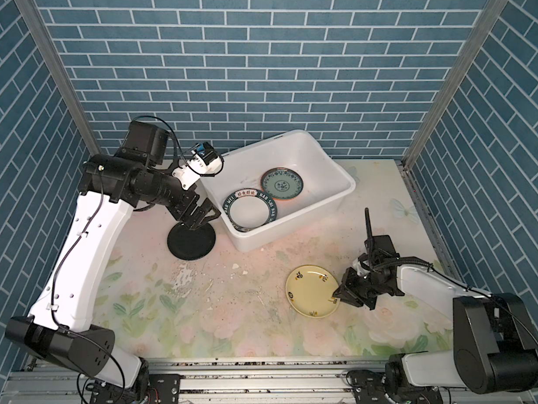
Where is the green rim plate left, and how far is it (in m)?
(248, 210), 1.068 m
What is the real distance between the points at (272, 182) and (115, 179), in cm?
76.2
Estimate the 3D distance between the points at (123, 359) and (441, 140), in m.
1.123
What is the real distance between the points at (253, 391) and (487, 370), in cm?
50.7
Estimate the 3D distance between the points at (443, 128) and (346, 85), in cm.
36.2
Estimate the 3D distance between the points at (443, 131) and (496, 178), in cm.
27.9
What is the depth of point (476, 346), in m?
0.439
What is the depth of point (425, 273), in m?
0.598
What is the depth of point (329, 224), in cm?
106.2
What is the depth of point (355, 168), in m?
1.232
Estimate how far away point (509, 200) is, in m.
0.800
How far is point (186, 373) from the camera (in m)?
0.789
